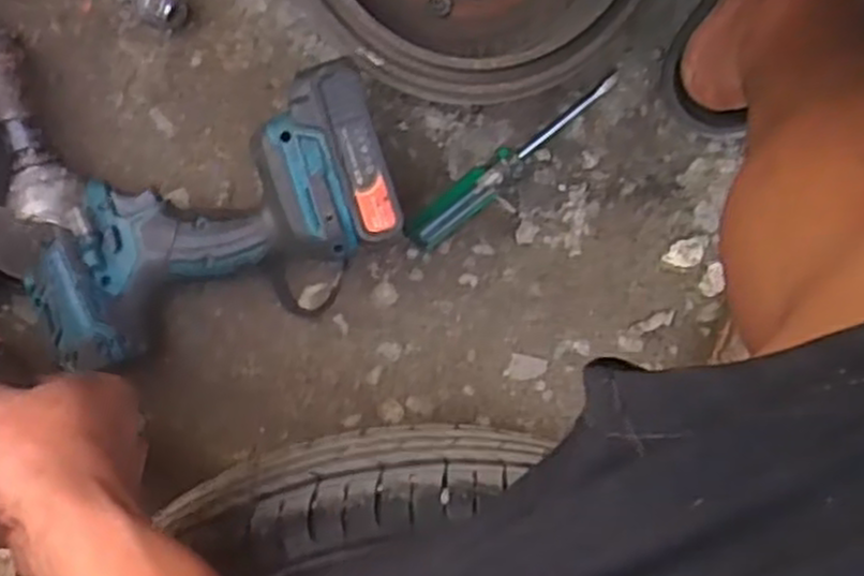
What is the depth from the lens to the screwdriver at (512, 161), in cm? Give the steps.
Opposite edges: (411, 242), (617, 73)
Actual size across the line of sight ~ 17.7 cm
Size in pixels = sqrt((617 - 411)**2 + (242 - 73)**2) = 266 px
Focal length ~ 840 px
Distance from the camera = focal length * actual size / size in pixels = 840 * 17.7 / 266 = 55.9 cm
